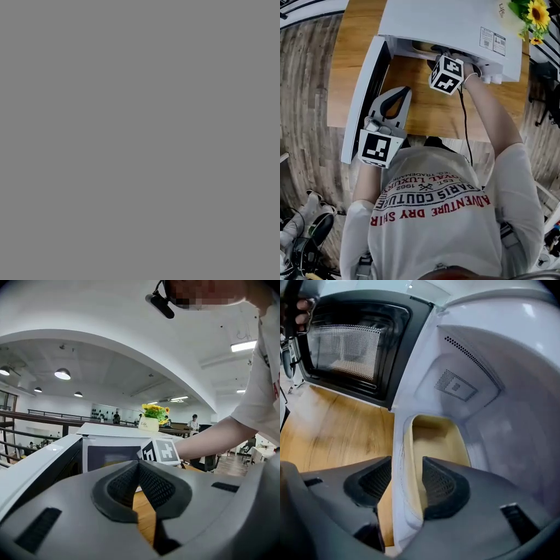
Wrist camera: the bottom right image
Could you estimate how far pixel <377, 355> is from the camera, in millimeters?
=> Its depth is about 102 mm.
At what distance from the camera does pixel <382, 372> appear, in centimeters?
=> 12.7 cm from the camera.
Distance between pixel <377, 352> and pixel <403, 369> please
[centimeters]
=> 5.2 cm or so.
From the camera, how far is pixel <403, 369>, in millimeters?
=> Close to 117 mm.
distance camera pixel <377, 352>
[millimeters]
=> About 98 mm.
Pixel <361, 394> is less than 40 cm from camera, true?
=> Yes
